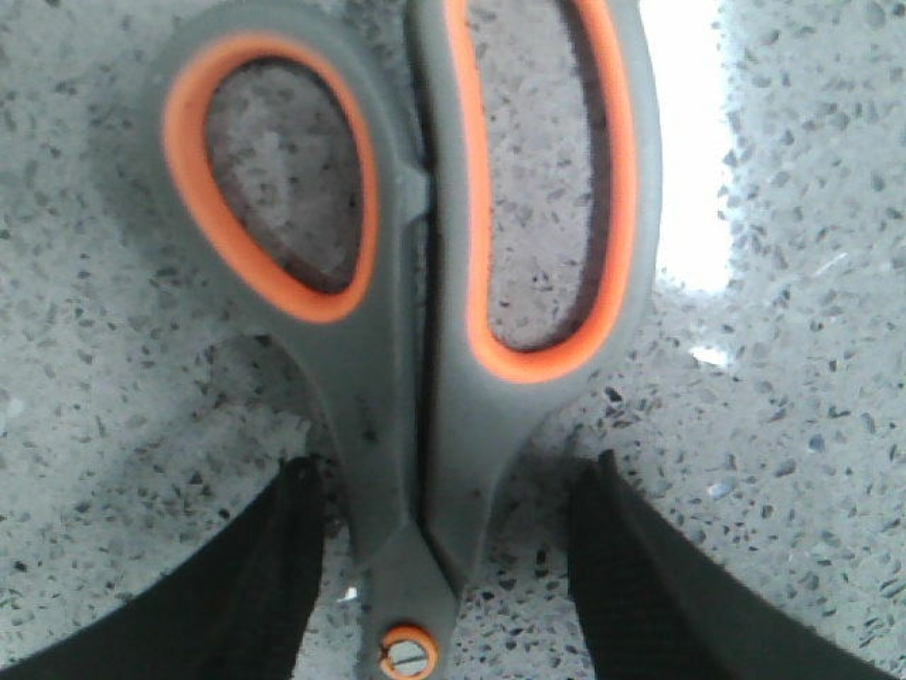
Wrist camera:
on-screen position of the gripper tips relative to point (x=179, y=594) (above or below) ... above
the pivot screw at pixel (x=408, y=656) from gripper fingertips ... 3 cm
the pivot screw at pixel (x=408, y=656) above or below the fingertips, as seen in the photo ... below
